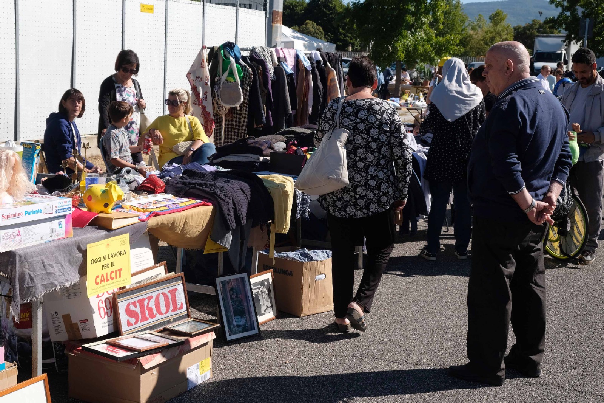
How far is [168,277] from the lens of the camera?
144 inches

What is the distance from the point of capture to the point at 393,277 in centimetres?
553

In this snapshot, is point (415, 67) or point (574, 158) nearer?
point (574, 158)

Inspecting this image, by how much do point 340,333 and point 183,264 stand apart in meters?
1.45

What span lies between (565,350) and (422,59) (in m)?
16.2

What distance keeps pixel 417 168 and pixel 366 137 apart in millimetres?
2196

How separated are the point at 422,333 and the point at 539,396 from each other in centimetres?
100

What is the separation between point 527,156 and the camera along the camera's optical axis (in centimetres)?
325

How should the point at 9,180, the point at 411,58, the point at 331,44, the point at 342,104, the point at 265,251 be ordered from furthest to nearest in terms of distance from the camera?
the point at 331,44 > the point at 411,58 > the point at 265,251 > the point at 342,104 > the point at 9,180

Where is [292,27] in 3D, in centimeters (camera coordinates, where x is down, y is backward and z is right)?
(-1675, -5847, -89)

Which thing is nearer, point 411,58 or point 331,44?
point 411,58

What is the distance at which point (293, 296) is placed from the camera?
4.47m

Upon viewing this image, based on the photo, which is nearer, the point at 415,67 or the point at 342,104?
the point at 342,104

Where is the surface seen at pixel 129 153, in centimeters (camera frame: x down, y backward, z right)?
(-41, -523, -149)

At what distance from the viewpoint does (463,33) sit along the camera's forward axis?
141 ft

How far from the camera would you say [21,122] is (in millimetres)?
9758

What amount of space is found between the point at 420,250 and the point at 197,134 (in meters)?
2.62

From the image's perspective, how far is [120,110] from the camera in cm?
500

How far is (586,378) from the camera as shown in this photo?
3598 millimetres

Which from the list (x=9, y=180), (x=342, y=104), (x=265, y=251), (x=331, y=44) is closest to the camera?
(x=9, y=180)

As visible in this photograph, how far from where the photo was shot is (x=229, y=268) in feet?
15.8

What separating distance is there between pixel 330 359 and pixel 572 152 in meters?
3.17

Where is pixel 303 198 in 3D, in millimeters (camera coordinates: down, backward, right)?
(-26, -4977, 14)
